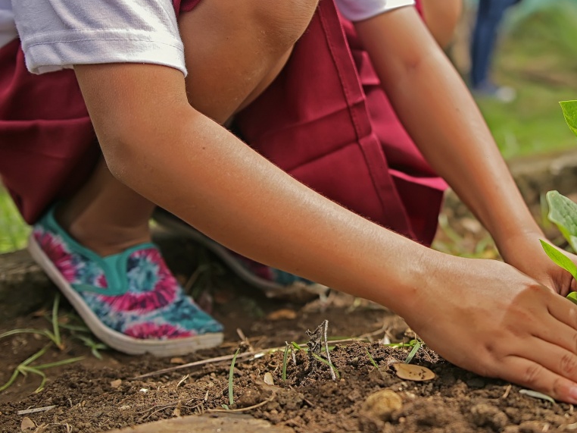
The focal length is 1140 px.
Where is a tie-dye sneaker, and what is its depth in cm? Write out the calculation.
Position in the image: (123, 295)
Opposite edges: (30, 236), (213, 346)
Size in pixels = sqrt((213 - 30)^2 + (346 - 236)^2) = 214 px
Real size ≈ 18.2 cm
Distance from the camera = focal length * real size / size in pixels = 1140 * 18.2 / 214 = 97.0 cm
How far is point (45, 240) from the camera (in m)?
0.998
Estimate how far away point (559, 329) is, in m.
0.730
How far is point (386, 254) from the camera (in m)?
0.735
